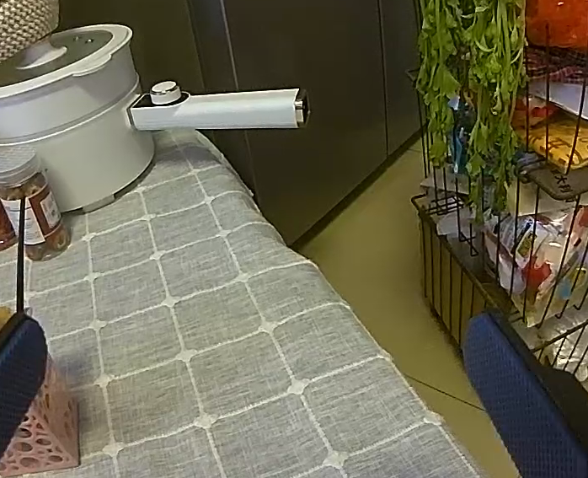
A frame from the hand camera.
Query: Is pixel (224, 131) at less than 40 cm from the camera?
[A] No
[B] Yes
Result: A
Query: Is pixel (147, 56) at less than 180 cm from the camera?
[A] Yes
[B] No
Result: A
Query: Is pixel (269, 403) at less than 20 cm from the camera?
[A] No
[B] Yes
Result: A
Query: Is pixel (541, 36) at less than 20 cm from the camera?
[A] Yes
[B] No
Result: B
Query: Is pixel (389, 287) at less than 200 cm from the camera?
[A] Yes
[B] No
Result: A
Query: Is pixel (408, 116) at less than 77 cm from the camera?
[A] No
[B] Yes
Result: A
